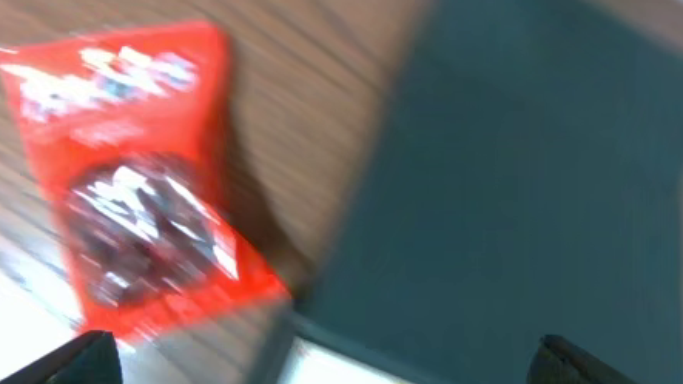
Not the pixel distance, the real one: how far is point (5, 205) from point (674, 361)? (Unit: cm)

36.7 cm

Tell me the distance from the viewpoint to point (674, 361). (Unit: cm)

26.5 cm

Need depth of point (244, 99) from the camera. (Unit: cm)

28.7 cm

